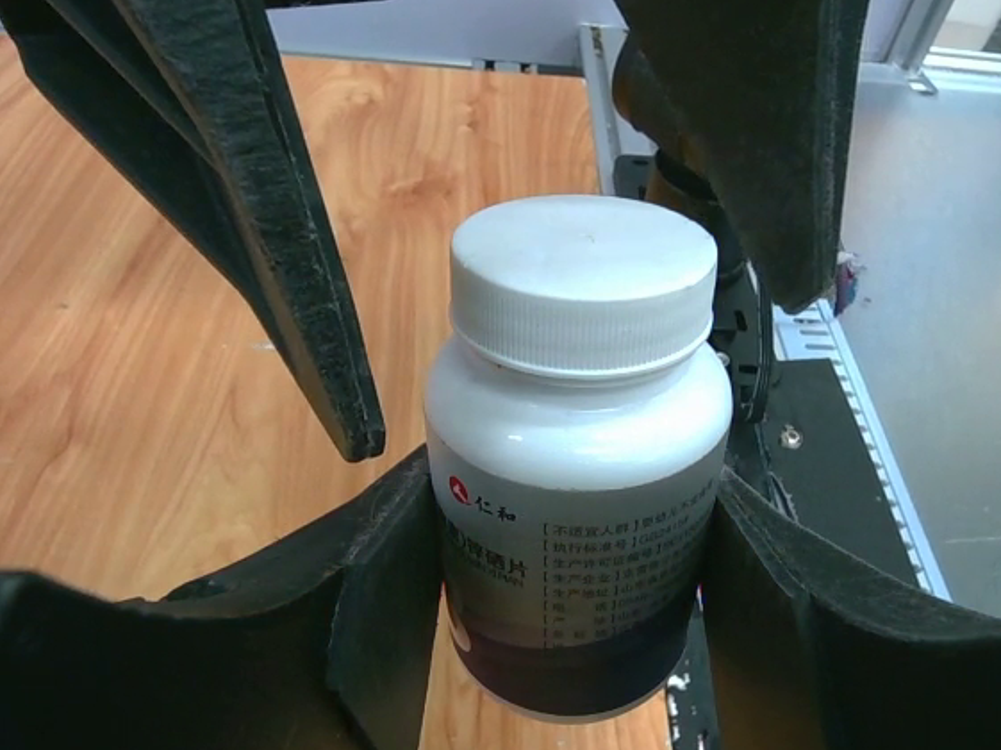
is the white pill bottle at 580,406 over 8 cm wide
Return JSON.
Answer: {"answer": false}
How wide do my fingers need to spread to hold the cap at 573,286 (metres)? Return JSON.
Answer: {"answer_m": 0.03}
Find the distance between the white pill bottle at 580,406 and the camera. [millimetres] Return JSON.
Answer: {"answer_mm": 94}
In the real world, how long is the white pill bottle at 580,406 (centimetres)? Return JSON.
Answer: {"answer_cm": 9}
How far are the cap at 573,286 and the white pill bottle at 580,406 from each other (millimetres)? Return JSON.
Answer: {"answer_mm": 17}
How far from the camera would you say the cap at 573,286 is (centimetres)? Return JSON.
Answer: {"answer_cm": 9}
